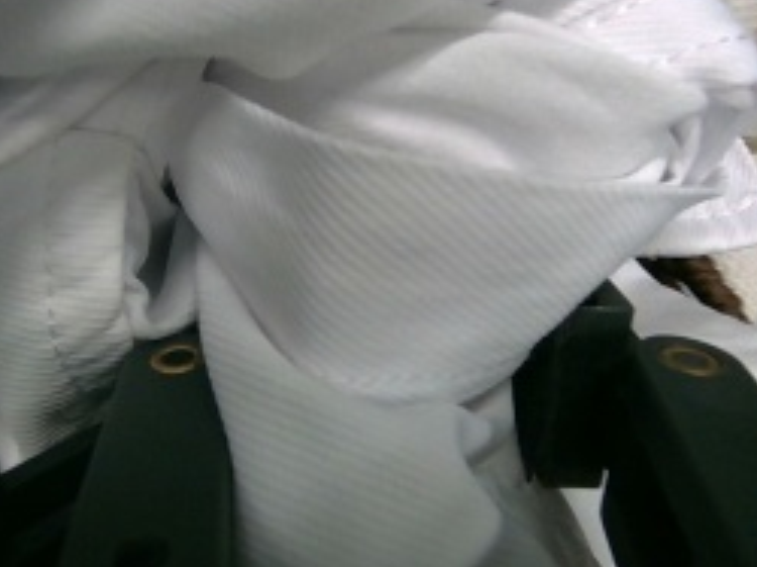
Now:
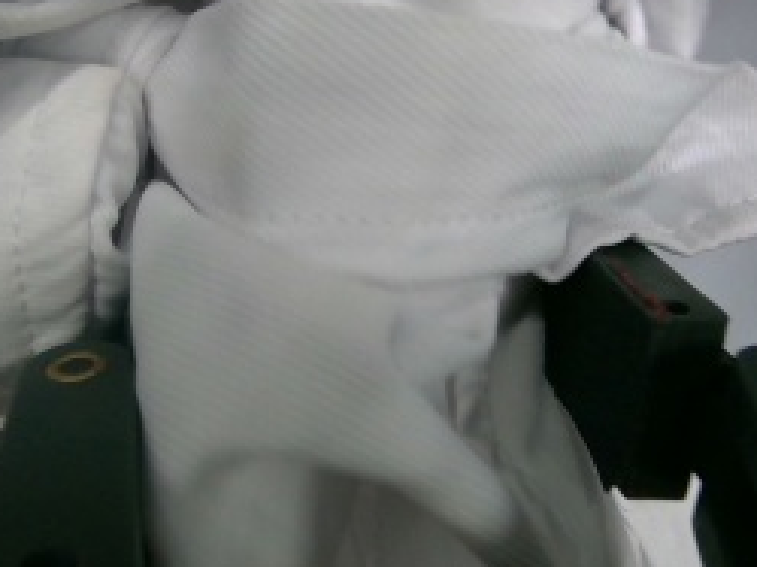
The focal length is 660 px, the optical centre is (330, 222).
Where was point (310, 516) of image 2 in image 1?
out of view
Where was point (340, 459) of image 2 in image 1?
out of view
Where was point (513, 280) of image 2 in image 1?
out of view
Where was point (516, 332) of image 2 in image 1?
out of view
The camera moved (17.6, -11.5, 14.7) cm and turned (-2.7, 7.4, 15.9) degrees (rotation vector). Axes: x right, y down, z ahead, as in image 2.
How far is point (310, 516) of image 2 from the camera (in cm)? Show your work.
Match in image 1: out of view, so can't triangulate
Depth by eye ≈ 7.0 cm
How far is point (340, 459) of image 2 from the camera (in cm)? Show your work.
Match in image 1: out of view, so can't triangulate
Depth by eye ≈ 7.1 cm
